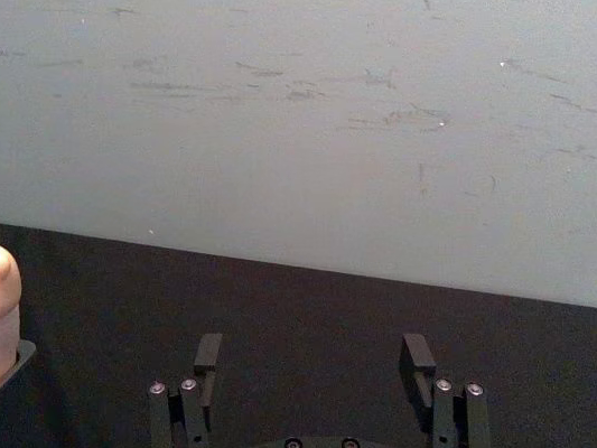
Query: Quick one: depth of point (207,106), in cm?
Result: The camera is 38.2cm from point (207,106).
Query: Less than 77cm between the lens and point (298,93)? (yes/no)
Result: yes
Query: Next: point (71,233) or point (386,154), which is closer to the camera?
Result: Point (386,154), I think.
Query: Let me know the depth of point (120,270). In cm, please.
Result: Somewhere near 40.0cm.
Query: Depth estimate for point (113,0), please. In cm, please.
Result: Around 35.3cm.
